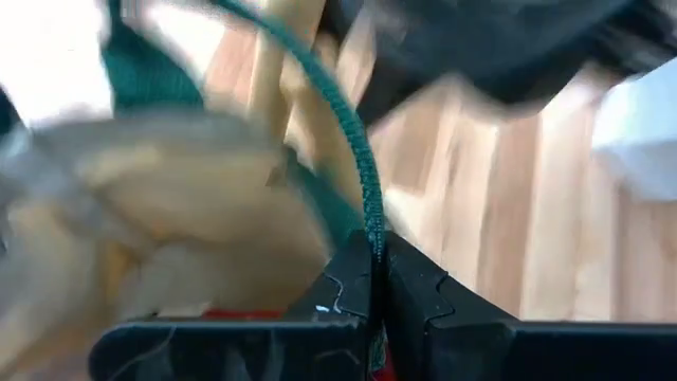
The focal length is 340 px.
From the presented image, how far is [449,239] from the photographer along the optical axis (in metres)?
0.277

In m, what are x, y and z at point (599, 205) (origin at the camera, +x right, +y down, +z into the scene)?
(0.243, 0.012, 0.319)

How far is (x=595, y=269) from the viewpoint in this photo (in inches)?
11.83

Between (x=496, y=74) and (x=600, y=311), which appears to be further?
(x=600, y=311)

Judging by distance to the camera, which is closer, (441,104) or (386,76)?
(386,76)

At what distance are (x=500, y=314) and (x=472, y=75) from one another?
0.092 metres

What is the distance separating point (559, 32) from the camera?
11.4 cm

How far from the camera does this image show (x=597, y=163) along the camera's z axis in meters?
0.331

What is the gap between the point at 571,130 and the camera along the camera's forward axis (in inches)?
13.13

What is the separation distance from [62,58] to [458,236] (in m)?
0.327

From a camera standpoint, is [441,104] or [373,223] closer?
[373,223]

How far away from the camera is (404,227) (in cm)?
27.1

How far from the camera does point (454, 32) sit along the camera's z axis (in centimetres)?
12.4

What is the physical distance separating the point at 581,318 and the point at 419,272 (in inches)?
11.58

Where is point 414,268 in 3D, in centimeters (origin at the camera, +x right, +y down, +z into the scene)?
(1.7, 1.7, 7.8)

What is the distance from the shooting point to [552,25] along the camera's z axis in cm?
11.4

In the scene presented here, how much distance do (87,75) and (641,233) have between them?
1.614 feet
